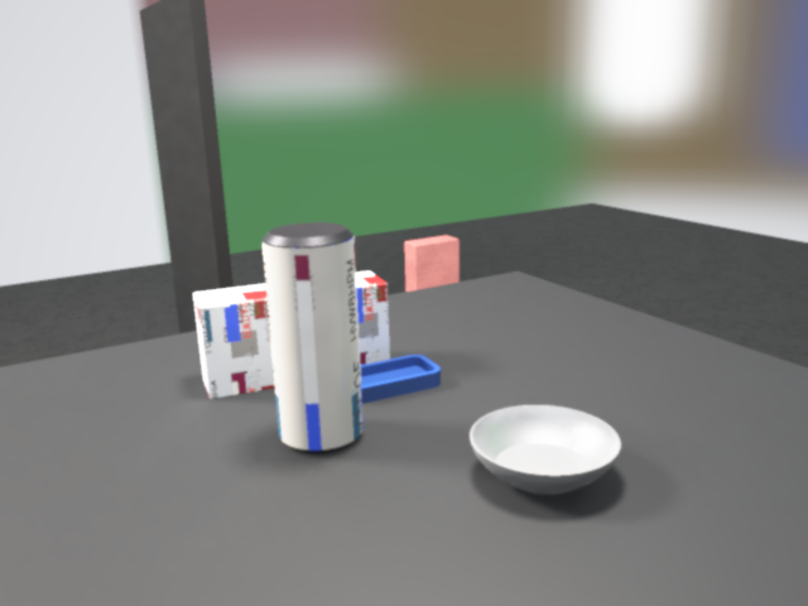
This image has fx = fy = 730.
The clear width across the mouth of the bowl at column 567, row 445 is 80 mm.
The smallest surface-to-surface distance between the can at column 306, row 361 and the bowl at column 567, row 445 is 74 mm.
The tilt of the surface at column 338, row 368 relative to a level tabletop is 90°.
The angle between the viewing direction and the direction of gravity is 73°.
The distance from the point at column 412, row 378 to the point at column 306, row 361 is 120 mm.
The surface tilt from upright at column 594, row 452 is 46°.
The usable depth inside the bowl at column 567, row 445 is 18 mm.
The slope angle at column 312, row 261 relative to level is 90°.
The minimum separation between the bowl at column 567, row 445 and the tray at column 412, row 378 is 96 mm.
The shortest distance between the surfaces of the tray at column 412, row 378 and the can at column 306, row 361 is 24 mm.
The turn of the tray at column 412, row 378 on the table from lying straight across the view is 26°.
